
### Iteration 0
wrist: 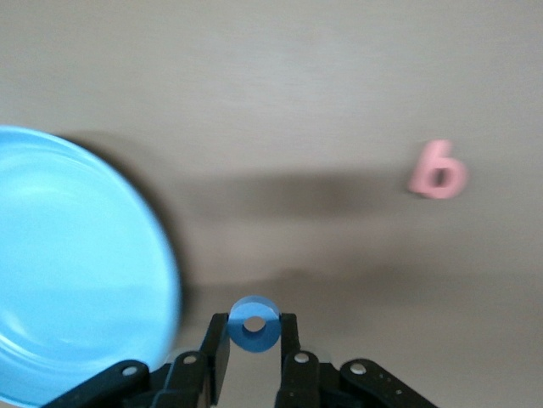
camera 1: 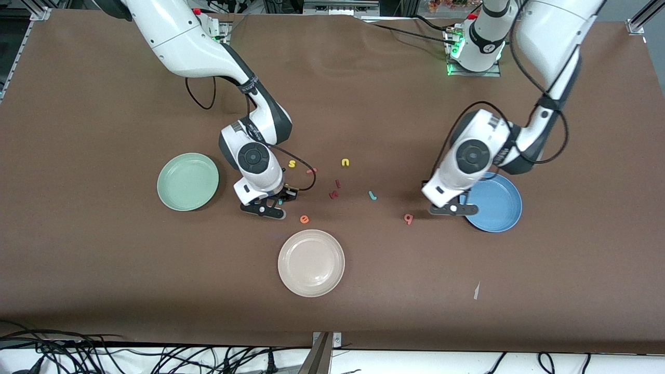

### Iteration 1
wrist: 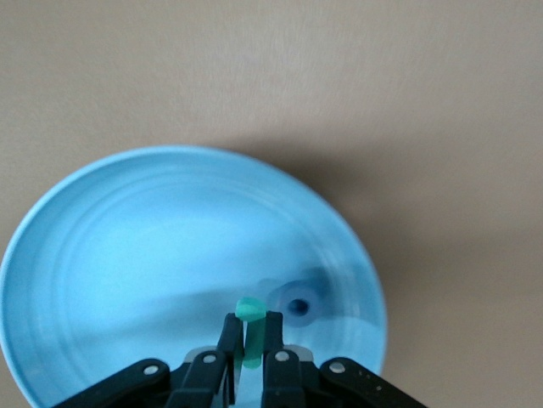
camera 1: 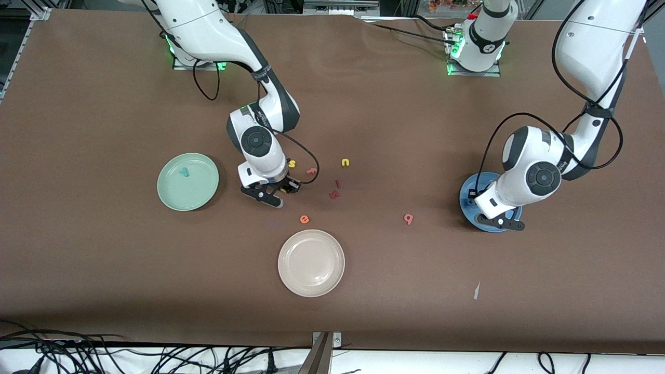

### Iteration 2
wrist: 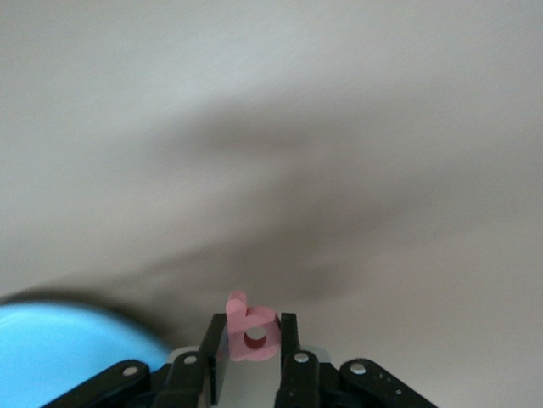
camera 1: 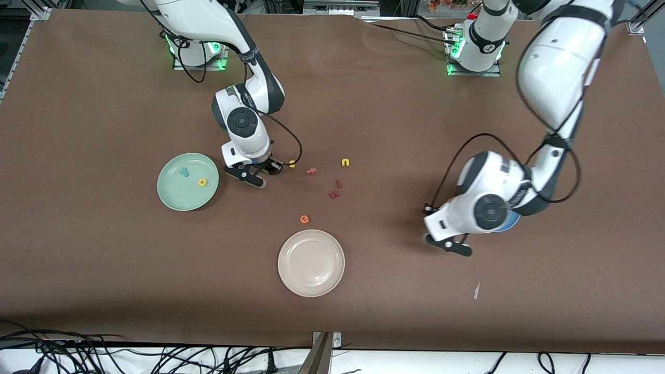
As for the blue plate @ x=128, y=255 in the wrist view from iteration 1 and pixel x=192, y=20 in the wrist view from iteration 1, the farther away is the blue plate @ x=128, y=255 in the wrist view from iteration 1.
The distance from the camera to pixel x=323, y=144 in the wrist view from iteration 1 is 6.6 inches.
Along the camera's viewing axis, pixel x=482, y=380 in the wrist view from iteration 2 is 10.6 inches out.
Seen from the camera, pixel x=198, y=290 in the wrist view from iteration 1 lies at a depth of 7.3 inches.
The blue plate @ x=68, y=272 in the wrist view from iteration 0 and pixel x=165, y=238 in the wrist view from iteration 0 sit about 3.0 inches from each other.
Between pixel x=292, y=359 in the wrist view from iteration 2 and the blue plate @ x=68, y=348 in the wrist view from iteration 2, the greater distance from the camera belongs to the blue plate @ x=68, y=348 in the wrist view from iteration 2.
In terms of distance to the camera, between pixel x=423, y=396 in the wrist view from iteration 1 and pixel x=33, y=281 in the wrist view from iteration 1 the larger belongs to pixel x=423, y=396 in the wrist view from iteration 1.
